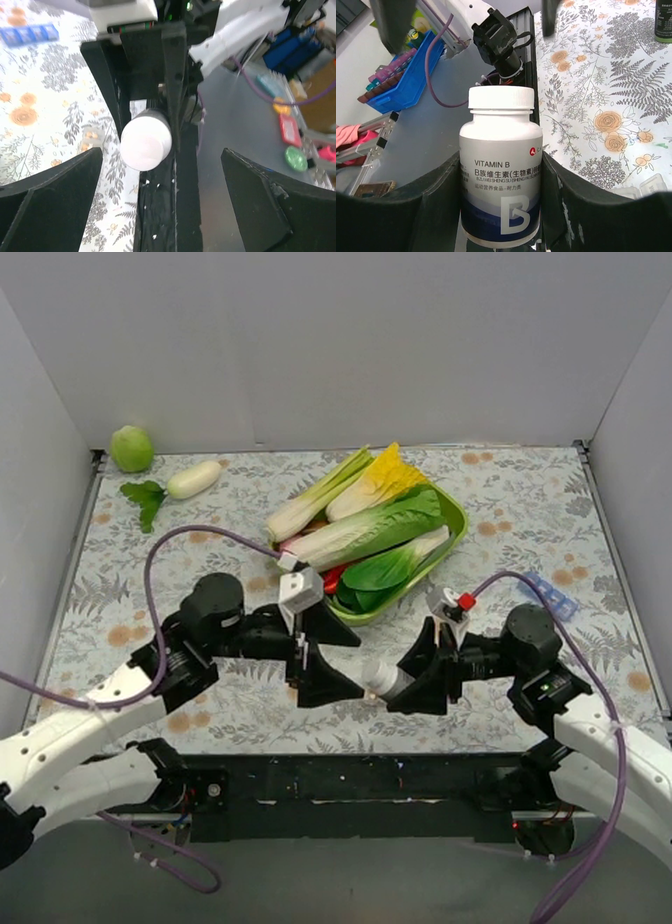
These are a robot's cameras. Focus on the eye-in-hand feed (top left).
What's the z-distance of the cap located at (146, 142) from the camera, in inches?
6.9 in

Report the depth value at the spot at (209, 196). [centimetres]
44.1 cm

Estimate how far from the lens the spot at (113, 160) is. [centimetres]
40.5 cm

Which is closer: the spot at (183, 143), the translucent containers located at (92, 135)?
the translucent containers located at (92, 135)

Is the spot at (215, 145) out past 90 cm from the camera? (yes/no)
no

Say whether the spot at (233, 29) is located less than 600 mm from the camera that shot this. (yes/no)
yes

